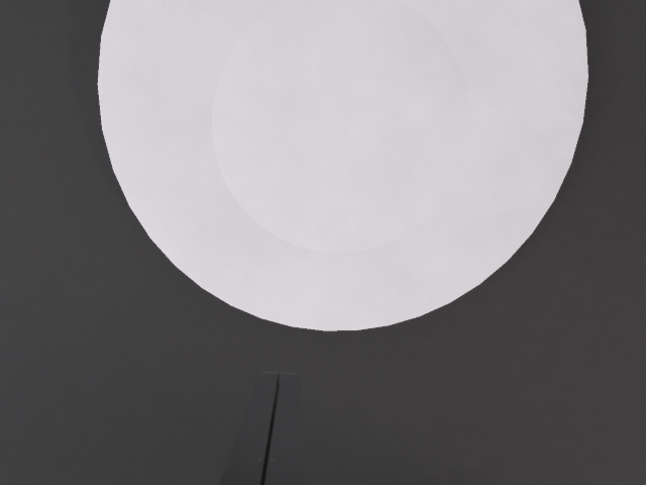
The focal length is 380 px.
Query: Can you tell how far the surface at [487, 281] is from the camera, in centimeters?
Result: 25.7 cm
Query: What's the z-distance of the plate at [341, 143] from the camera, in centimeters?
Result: 21.0 cm
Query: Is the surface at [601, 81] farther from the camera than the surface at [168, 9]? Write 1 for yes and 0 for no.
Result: 1
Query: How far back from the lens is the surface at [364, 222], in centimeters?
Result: 23.2 cm
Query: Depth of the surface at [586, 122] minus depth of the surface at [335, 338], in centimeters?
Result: -7.0 cm
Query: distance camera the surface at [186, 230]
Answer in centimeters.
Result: 22.4 cm
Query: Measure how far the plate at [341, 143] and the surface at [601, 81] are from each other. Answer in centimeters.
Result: 13.8 cm
